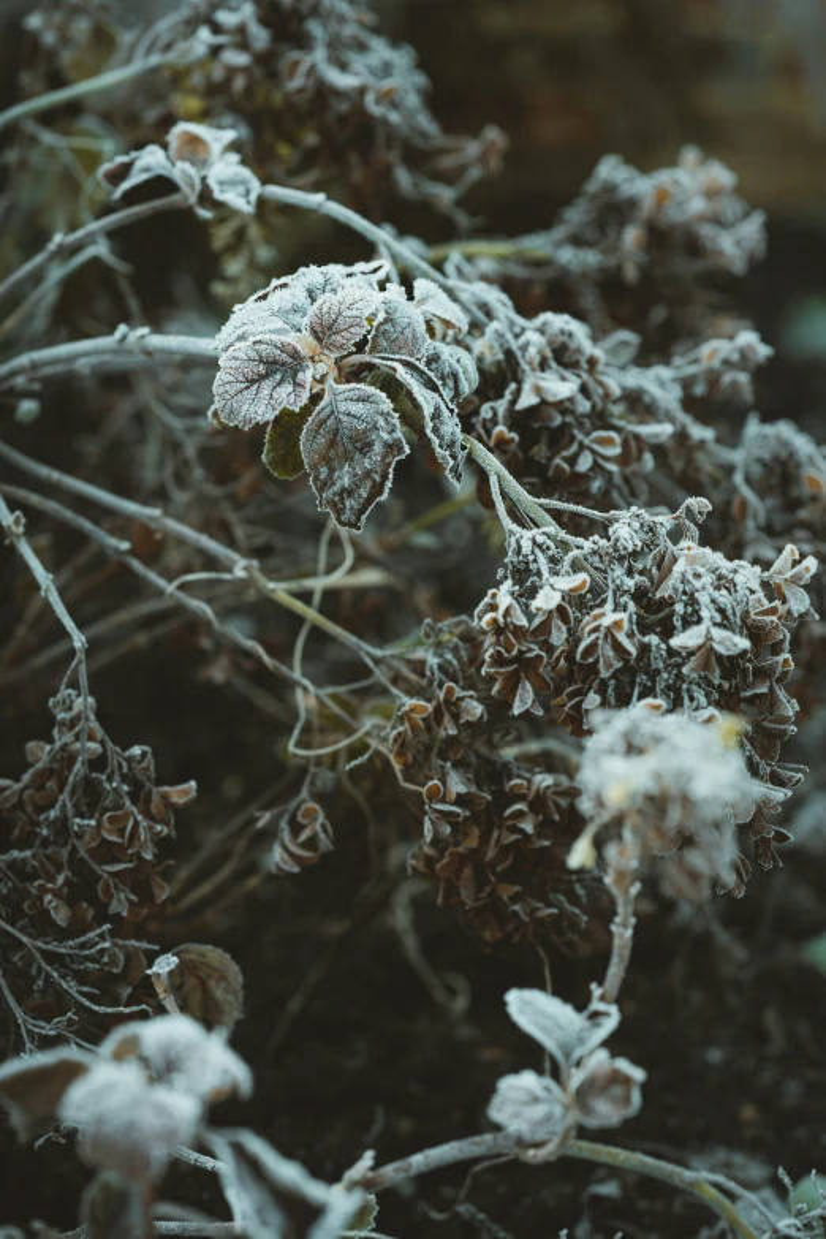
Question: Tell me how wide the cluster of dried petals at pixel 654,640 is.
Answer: 8.0 cm

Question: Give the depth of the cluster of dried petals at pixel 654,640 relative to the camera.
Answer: 43.6 cm

